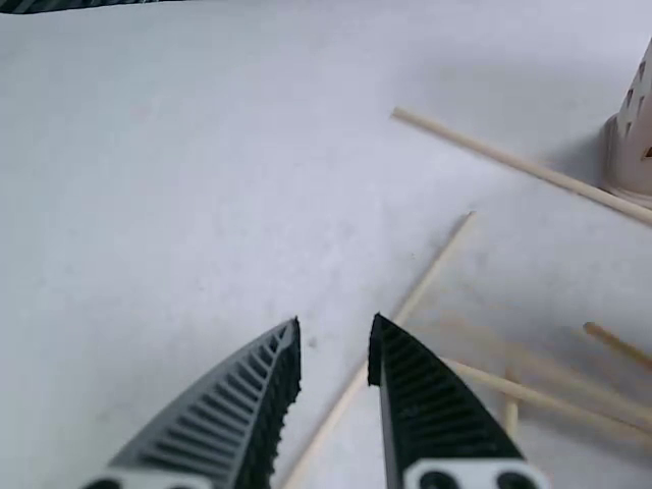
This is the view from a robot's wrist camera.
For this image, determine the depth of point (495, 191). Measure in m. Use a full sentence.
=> The estimated depth of point (495, 191) from the camera is 0.249 metres.
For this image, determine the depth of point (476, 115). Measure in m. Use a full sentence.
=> The estimated depth of point (476, 115) from the camera is 0.284 metres.
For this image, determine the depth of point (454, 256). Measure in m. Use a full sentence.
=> The estimated depth of point (454, 256) from the camera is 0.229 metres.
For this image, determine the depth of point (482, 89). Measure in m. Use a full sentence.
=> The estimated depth of point (482, 89) from the camera is 0.298 metres.
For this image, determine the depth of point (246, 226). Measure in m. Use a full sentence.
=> The estimated depth of point (246, 226) from the camera is 0.259 metres.
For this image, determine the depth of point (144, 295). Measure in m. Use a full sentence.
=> The estimated depth of point (144, 295) from the camera is 0.242 metres.
